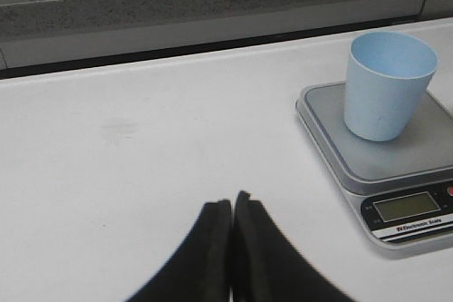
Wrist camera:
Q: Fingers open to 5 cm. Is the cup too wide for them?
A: yes
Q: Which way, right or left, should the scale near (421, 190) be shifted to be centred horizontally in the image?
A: left
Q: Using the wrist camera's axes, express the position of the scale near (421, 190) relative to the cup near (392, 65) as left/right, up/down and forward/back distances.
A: right by 1.9 cm; down by 11.6 cm; back by 2.1 cm
